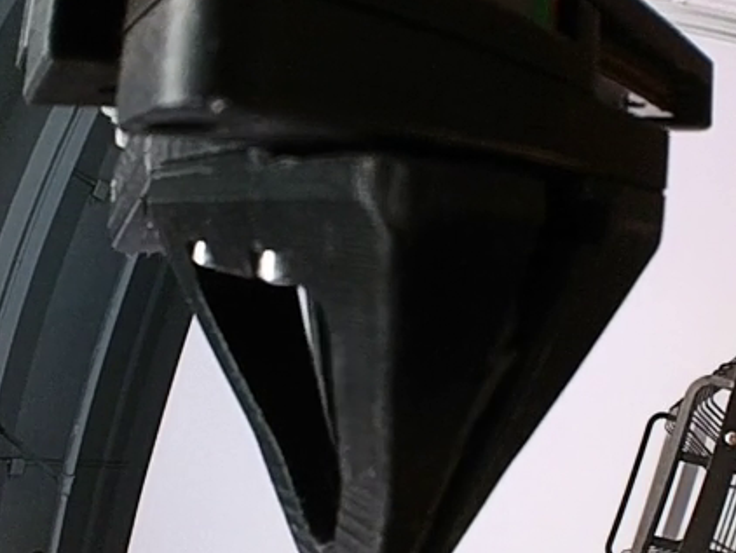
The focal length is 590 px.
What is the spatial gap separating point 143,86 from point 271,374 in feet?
0.200

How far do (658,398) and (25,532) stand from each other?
309.3 cm

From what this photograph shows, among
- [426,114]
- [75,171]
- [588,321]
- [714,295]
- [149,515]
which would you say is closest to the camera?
[426,114]

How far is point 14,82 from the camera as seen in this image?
7.420 feet

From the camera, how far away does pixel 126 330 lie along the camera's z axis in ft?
9.841

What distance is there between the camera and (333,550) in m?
0.084

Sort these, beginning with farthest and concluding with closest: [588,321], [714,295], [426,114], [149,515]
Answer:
[149,515] → [714,295] → [588,321] → [426,114]

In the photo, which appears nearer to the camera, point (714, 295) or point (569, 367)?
point (569, 367)

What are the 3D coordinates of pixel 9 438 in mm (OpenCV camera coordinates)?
(-1761, 740, 2429)

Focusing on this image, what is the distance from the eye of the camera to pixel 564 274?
0.069m

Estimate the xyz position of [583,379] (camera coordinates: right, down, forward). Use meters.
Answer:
(0.246, 0.117, 0.634)

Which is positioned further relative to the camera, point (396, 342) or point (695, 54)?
point (695, 54)

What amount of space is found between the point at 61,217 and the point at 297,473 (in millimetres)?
2862

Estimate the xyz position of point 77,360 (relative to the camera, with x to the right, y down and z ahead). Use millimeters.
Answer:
(-1511, 404, 2778)

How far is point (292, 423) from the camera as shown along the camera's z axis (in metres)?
0.092

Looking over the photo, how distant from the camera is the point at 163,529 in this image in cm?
82.1

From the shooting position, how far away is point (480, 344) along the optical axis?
0.060 meters

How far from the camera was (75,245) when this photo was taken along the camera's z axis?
2.650 m

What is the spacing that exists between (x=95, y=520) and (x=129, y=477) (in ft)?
1.202

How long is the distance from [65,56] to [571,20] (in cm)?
5.0

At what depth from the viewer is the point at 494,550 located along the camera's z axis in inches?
24.48

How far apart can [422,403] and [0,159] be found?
269.5 centimetres

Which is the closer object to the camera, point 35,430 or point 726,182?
point 726,182
